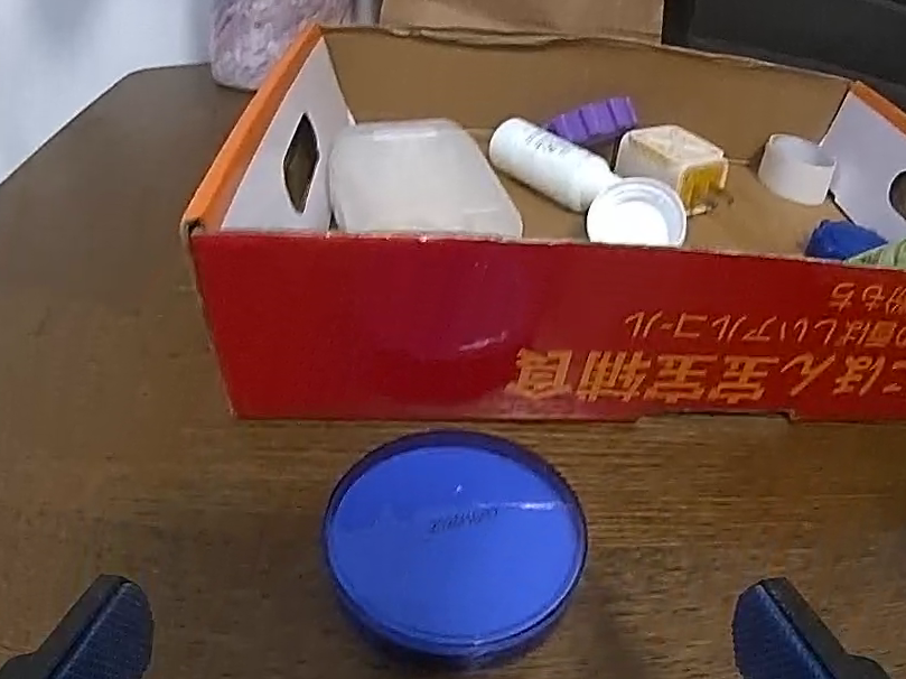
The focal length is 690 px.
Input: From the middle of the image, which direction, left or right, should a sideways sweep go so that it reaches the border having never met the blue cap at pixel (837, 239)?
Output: left
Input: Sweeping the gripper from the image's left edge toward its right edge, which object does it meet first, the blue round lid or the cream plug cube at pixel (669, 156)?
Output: the blue round lid
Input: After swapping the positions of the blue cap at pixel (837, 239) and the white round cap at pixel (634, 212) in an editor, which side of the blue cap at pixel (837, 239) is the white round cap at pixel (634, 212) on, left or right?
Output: right
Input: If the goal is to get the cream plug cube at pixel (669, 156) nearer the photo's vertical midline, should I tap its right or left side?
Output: right
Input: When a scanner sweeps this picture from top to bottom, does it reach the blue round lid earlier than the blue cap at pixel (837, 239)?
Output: no
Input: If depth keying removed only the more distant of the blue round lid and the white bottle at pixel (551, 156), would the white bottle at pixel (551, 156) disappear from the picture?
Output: yes
